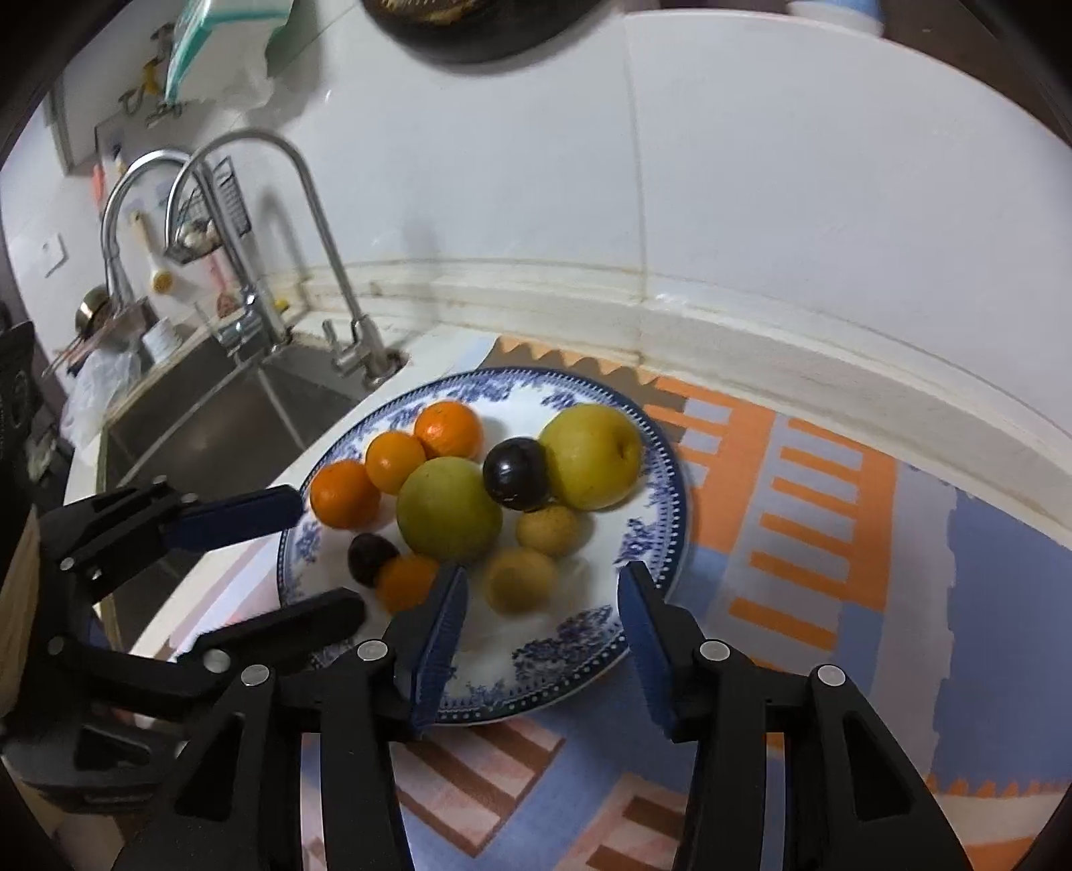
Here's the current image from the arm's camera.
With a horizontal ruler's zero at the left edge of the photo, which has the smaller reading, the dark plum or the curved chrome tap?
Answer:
The curved chrome tap.
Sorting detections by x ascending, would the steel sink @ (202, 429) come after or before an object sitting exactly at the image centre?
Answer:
Before.
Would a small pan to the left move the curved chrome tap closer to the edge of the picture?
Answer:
No.
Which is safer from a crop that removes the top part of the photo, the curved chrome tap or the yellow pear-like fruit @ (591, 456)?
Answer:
The yellow pear-like fruit.
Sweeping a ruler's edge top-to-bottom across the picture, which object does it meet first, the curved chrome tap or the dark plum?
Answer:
The curved chrome tap.
